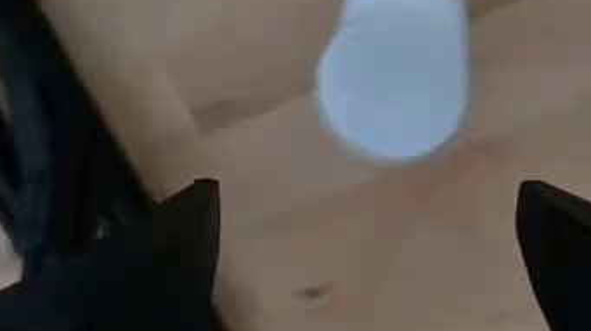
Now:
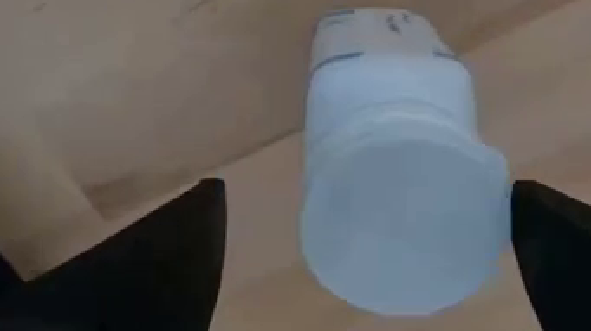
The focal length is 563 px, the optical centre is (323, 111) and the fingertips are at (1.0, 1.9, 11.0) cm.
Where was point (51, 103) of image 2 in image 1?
[172, 38]
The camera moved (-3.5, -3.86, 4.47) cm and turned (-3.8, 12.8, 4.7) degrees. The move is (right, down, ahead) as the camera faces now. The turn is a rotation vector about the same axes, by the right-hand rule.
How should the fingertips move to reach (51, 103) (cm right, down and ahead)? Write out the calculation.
Match in image 1: (172, 38)
Lens distortion: small
Without the rotation = (172, 38) rotated by (3.8, -12.8, -4.7) degrees = (16, 10)
Shift in y = 10 - 103 = -93 px
Pixels from centre = 10 - 111 = -101 px
Depth = (focal length * move down - pixels from centre * move ahead) / shift = (563 * (-3.86) - (-101) * 4.47) / (-93) = (-2173.18 - (-451.47)) / (-93) = -1721.71 / (-93) = 18.5 cm
Right of the camera = (x - centre x) * depth / focal length = (51 - 323) * 18.5 / 563 = -8.9 cm
Down from the camera = (y - centre y) * depth / focal length = (103 - 111) * 18.5 / 563 = -0.3 cm
Offset = (right, down, depth) - fingertips = (-8.9, -0.3, 18.5) - (1.0, 1.9, 11.0) = (-9.9, -2.2, 7.5) cm
Between the fingers? no
